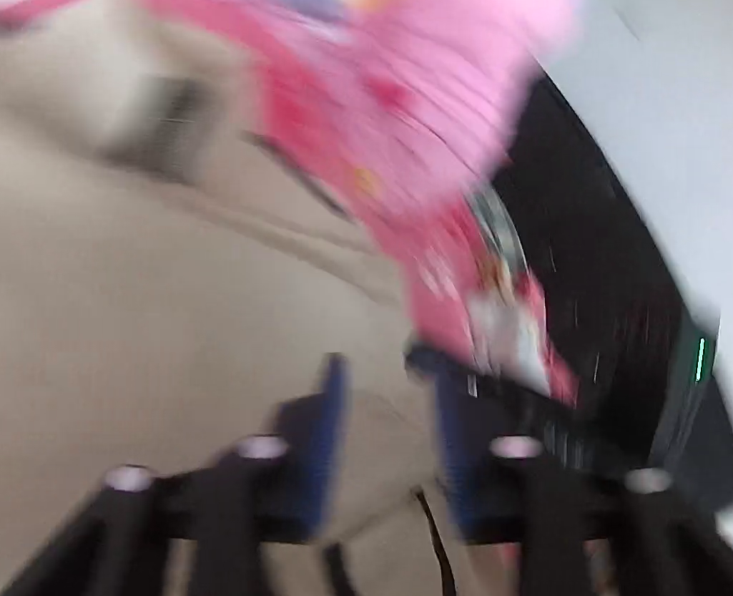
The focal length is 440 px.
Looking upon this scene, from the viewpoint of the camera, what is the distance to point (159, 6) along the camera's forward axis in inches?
9.66

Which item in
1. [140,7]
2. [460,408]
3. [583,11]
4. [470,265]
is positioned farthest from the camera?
[583,11]

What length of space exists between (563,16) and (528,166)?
89.3 cm

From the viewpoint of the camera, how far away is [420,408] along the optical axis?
316 millimetres

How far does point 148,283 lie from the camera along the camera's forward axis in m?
0.150

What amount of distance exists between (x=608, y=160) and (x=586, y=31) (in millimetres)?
692

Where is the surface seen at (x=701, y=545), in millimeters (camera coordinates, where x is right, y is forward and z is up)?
(53, 47, -42)

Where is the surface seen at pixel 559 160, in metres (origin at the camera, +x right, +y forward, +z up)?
(0.578, 1.177, 0.406)

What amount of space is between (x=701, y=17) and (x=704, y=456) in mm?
1564

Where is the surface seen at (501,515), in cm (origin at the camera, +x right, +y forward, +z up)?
(2.3, 6.6, -3.8)

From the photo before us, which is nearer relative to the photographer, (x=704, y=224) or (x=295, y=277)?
(x=295, y=277)

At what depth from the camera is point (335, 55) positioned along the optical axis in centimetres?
51.2

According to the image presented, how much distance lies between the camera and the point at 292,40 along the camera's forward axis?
472 millimetres

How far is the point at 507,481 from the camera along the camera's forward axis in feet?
0.238

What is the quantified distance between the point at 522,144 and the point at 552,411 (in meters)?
1.275

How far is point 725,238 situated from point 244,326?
4.113 feet

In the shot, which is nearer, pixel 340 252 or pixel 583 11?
pixel 340 252

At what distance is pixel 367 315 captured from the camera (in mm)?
305

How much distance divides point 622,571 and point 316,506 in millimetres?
55

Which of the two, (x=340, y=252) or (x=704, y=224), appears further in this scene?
(x=704, y=224)

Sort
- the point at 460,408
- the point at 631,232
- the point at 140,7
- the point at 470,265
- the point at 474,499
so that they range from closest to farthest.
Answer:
the point at 474,499
the point at 460,408
the point at 140,7
the point at 470,265
the point at 631,232

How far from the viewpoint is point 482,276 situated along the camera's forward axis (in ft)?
2.579

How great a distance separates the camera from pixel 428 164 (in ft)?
1.691
